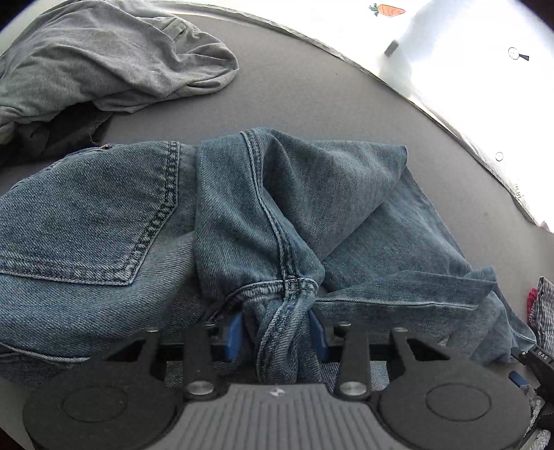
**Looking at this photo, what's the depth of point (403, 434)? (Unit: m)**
0.041 m

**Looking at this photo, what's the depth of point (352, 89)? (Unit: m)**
0.381 m

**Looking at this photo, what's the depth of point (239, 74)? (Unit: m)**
0.313 m

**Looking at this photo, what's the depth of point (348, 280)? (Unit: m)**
0.237 m

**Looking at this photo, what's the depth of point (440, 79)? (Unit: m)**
0.365 m

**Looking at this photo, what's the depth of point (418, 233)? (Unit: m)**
0.271 m

